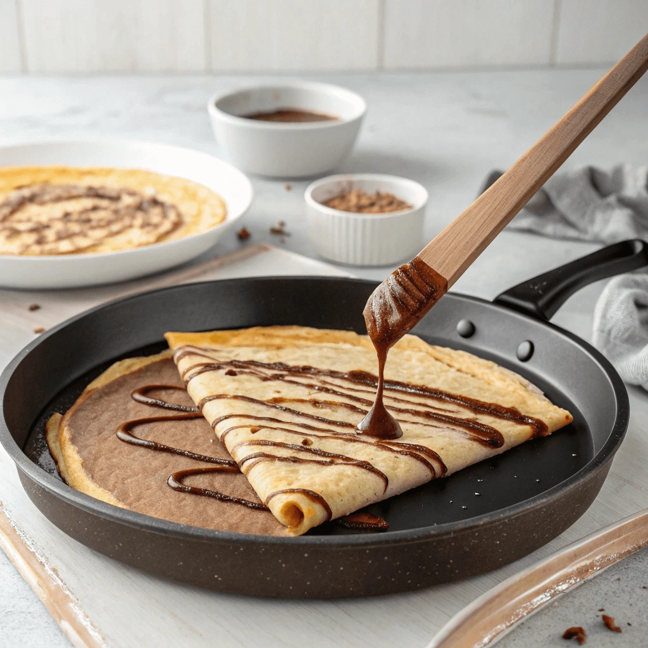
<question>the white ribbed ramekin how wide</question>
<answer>Maybe 0.077 m.</answer>
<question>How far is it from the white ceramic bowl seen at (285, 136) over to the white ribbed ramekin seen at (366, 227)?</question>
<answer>It's about 0.157 m.</answer>
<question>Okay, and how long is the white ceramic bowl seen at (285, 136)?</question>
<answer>Approximately 0.113 m.</answer>
